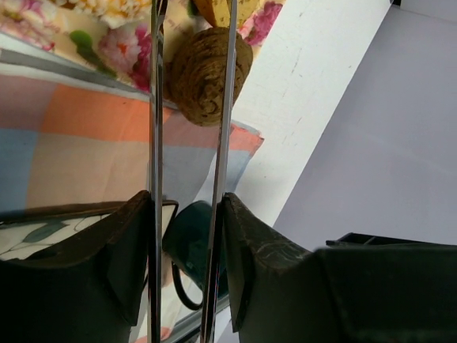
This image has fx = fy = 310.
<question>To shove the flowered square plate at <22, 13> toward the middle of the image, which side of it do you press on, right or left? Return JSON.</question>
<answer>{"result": "left"}</answer>
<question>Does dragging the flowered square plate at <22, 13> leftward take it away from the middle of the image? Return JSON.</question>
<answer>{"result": "yes"}</answer>
